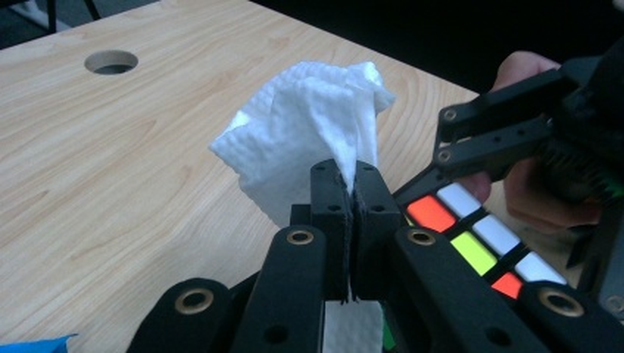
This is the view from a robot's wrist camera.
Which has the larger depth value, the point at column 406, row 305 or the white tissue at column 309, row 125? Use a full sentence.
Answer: Ranking the point at column 406, row 305 and the white tissue at column 309, row 125 by depth, the farther comes out as the white tissue at column 309, row 125.
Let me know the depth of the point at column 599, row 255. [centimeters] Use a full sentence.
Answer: Looking through the camera, the point at column 599, row 255 is about 12.0 centimeters away.
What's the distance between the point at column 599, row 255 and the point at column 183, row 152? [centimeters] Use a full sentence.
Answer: The point at column 599, row 255 and the point at column 183, row 152 sit about 26.7 centimeters from each other.
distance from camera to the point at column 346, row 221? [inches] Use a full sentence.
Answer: From the lens, the point at column 346, row 221 is about 3.1 inches away.
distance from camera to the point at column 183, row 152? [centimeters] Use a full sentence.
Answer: The point at column 183, row 152 lies at roughly 26.7 centimeters from the camera.
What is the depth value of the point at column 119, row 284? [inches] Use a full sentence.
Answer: The depth of the point at column 119, row 284 is 7.4 inches.
